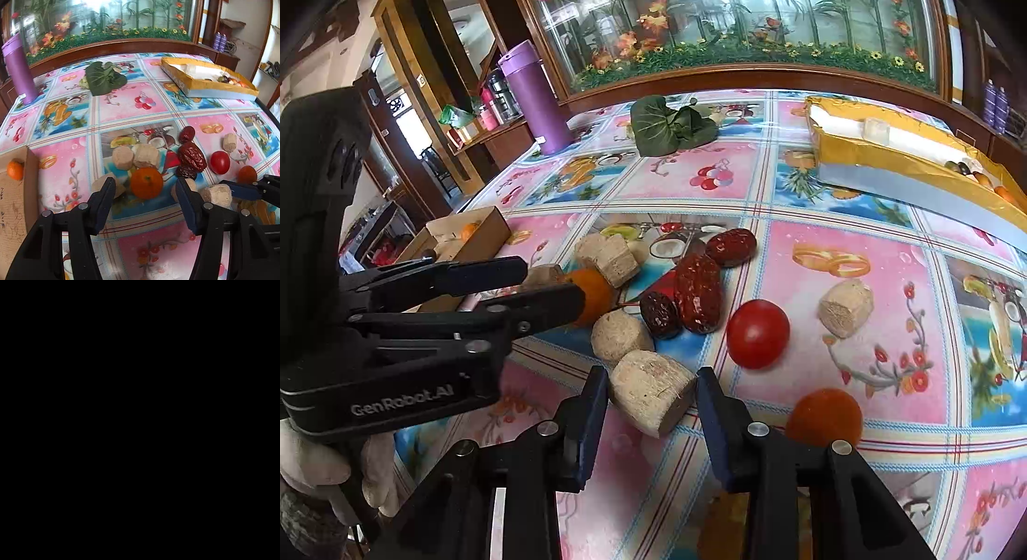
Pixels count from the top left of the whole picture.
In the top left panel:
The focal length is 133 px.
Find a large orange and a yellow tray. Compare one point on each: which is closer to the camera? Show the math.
Large orange: pixel (146, 183), depth ≈ 12.5 cm
Yellow tray: pixel (189, 86), depth ≈ 24.2 cm
Comparison: 12.5 < 24.2
Closer: large orange
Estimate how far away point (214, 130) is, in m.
0.21
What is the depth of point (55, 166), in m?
0.16
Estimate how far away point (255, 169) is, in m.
0.17
